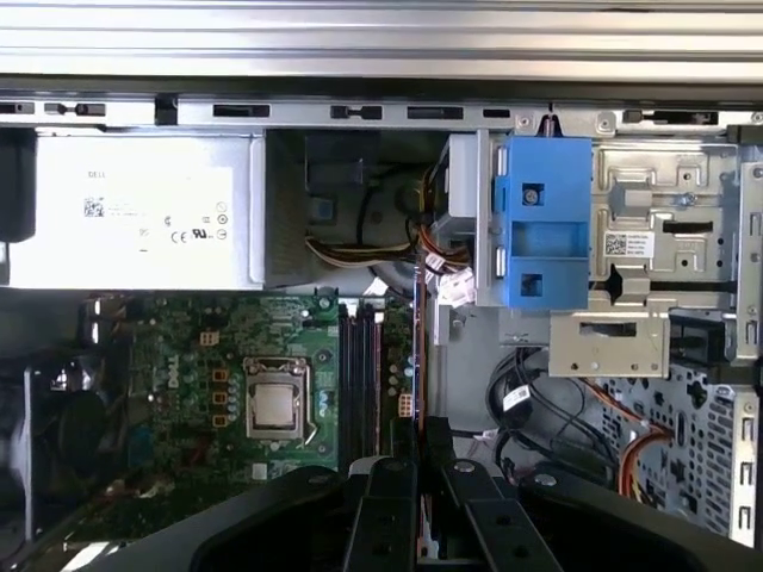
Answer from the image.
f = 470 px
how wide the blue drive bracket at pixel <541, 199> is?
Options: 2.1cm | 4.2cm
4.2cm
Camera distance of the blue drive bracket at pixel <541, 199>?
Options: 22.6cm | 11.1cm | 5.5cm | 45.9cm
22.6cm
